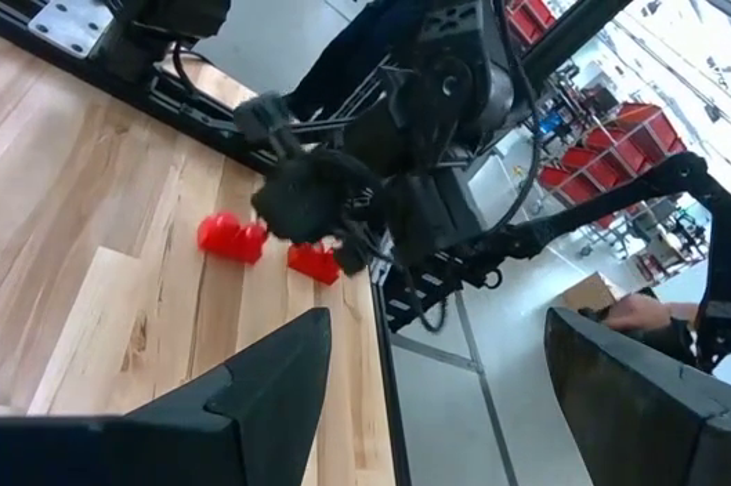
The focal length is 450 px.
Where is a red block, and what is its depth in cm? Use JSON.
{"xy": [228, 240], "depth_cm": 46.0}
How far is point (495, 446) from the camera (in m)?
2.187
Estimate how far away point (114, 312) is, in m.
0.356
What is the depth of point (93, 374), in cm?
31.9
